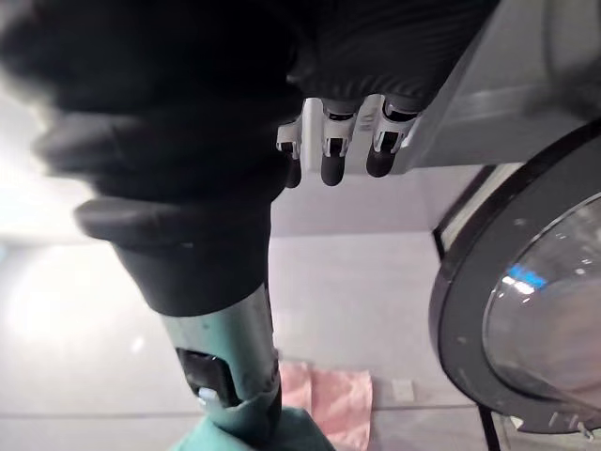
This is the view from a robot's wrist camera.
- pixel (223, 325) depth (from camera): 8.5cm
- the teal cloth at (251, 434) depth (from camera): 15.4cm
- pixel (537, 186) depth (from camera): 27.8cm
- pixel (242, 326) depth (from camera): 8.7cm
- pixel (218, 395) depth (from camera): 9.9cm
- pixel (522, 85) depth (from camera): 24.8cm
